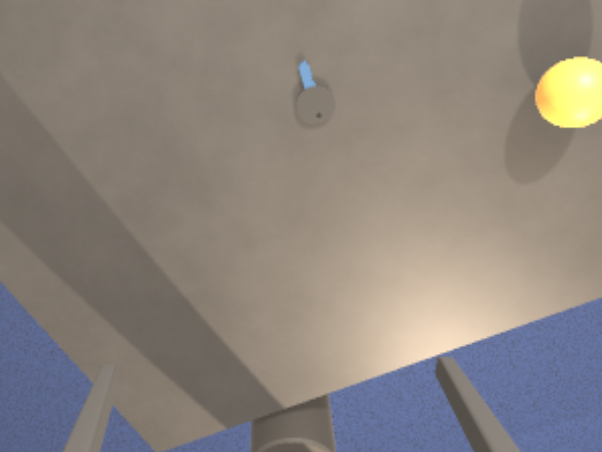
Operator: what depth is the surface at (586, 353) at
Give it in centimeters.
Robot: ~164.8 cm.
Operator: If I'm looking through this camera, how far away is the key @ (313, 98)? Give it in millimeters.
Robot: ~387 mm.
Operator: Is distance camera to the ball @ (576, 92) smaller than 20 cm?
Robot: No.
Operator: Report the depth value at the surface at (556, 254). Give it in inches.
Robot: ~18.5 in.
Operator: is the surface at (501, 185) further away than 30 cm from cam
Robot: Yes.
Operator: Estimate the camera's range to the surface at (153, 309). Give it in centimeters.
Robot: ~47.8 cm.
